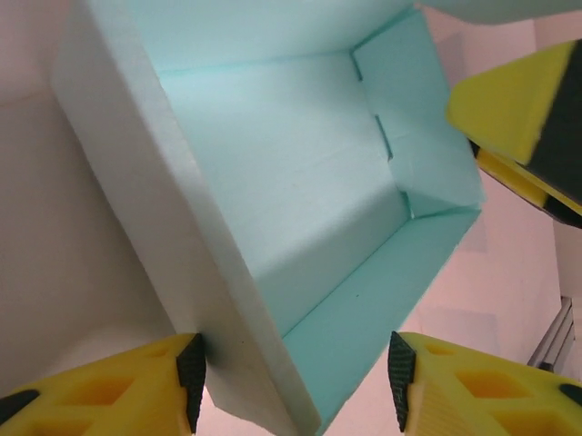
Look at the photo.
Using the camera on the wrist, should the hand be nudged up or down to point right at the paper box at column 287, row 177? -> up
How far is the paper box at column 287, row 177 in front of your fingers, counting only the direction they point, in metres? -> 0.075
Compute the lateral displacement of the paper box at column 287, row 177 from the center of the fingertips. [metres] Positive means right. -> -0.004
